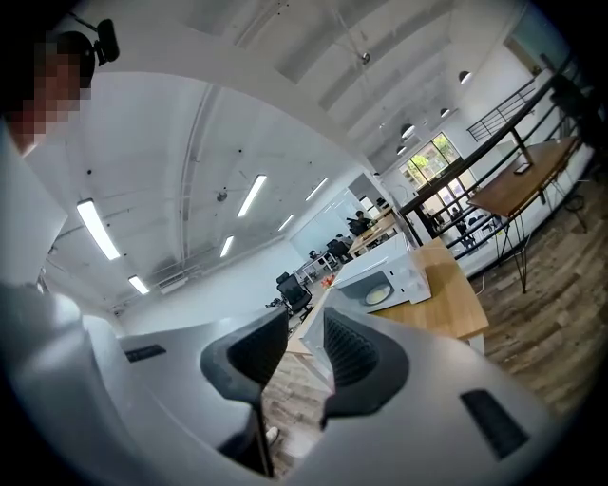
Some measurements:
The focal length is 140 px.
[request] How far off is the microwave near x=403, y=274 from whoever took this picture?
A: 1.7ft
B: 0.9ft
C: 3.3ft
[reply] A
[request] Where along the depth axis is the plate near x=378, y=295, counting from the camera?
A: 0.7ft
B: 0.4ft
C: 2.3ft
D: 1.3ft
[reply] C
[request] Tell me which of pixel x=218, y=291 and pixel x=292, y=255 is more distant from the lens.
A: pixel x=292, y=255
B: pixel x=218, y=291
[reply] A
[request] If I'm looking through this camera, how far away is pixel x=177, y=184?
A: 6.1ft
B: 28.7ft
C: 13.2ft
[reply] A
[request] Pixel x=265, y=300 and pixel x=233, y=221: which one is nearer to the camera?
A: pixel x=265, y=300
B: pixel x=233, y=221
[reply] B
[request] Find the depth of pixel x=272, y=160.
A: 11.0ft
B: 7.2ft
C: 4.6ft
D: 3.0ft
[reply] A
